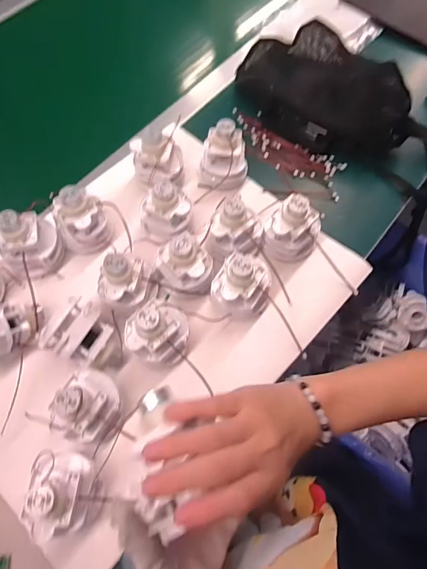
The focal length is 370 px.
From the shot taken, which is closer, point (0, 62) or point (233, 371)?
point (233, 371)

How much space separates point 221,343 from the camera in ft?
1.485

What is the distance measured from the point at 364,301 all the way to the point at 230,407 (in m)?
0.632

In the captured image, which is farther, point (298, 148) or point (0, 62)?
point (0, 62)

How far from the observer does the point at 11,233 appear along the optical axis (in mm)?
430

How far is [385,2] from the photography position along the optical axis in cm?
67.9

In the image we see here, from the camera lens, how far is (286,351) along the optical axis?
1.478 ft

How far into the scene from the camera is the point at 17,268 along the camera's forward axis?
47.4 centimetres

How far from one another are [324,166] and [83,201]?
34.7 cm

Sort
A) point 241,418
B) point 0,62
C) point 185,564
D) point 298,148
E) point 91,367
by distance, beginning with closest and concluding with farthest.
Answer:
point 241,418
point 185,564
point 91,367
point 298,148
point 0,62

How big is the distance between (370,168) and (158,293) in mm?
359

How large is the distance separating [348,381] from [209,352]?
0.194m

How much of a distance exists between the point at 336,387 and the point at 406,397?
5.4 cm

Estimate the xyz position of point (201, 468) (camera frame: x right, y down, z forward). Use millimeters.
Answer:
(-7, 106, 217)

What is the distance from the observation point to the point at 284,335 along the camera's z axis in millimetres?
456

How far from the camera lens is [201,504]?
21.0cm

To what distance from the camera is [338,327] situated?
0.798 m

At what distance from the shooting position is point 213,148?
49.7cm

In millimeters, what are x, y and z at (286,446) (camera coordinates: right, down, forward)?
(47, 105, 242)

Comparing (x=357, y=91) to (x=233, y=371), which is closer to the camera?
(x=233, y=371)

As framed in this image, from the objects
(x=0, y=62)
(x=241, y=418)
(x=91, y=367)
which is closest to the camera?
(x=241, y=418)

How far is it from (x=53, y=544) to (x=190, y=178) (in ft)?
1.528

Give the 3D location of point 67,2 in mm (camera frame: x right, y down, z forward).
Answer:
(-288, -556, 738)
